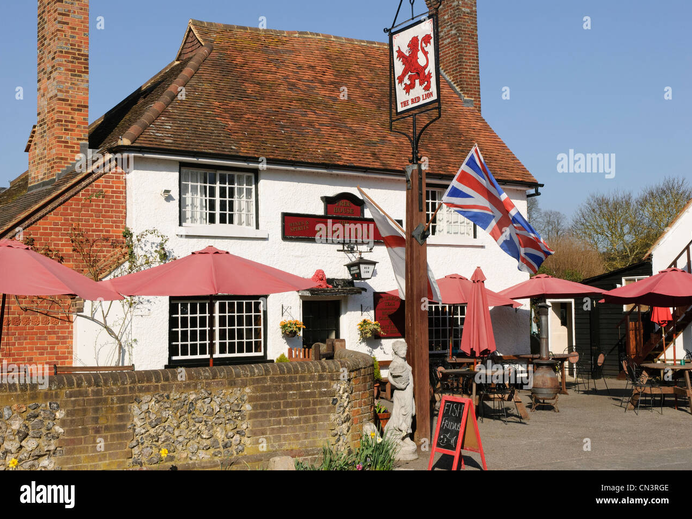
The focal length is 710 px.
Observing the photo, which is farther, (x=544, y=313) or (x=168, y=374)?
(x=544, y=313)

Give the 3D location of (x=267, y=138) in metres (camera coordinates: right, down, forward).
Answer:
(-1.83, -2.82, 16.57)

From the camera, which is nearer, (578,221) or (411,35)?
(411,35)

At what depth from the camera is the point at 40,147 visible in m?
16.1

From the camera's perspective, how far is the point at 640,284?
15296 mm

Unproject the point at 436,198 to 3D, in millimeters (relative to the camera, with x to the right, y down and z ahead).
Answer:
(2364, -1612, 18755)

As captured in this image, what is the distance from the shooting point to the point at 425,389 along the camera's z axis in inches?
423

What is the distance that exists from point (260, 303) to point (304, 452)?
630 centimetres

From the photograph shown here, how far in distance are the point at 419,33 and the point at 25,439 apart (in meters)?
7.78

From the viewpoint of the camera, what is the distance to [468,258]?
1863 cm

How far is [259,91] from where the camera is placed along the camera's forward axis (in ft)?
59.2

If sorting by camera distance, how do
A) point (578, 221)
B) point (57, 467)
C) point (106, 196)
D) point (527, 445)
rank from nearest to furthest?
1. point (57, 467)
2. point (527, 445)
3. point (106, 196)
4. point (578, 221)

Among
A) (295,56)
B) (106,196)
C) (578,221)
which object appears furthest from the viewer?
(578,221)

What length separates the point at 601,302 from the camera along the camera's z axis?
64.7 ft

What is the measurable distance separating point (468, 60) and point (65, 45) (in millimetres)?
11672

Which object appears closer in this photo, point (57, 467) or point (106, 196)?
point (57, 467)

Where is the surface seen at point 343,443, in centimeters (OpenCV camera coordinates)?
(-4, 265, 1032)

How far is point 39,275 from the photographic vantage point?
9639 millimetres

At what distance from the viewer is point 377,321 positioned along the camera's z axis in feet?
56.0

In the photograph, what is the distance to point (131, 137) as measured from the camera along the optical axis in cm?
1450

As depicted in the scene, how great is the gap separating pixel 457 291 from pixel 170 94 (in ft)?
26.1

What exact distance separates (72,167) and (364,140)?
702cm

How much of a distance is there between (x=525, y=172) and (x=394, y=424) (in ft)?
37.7
